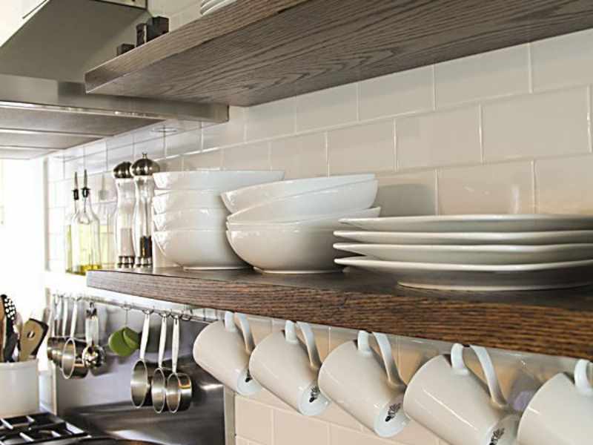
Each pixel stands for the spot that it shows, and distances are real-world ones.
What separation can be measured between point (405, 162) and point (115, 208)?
127 cm

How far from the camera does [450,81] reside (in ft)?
3.80

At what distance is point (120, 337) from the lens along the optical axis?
2098mm

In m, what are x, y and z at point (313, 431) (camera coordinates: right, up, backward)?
(0.03, -0.39, -1.46)

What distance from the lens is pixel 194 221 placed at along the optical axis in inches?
51.1

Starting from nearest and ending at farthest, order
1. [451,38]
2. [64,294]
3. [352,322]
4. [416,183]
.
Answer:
1. [352,322]
2. [451,38]
3. [416,183]
4. [64,294]

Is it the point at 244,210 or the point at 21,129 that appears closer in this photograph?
the point at 244,210

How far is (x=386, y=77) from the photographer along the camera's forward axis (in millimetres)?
1270

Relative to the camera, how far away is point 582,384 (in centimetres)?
80

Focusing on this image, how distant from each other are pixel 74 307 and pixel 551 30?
1.88 metres

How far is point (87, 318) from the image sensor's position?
237 centimetres

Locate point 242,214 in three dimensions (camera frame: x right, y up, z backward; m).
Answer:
(-0.08, 0.01, -1.14)

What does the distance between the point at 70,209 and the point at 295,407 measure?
156 centimetres

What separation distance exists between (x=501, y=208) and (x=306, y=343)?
37 centimetres

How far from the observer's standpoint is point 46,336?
281 cm

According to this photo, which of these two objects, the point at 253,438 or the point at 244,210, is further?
the point at 253,438

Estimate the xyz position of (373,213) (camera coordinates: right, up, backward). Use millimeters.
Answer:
(110, 12, -1106)

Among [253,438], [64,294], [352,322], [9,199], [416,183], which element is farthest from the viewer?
[9,199]

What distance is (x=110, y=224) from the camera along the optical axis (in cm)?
230

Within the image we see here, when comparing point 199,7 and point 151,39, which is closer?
point 151,39

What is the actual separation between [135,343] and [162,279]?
0.91m

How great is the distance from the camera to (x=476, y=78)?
44.0 inches

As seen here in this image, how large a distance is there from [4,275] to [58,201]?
58cm
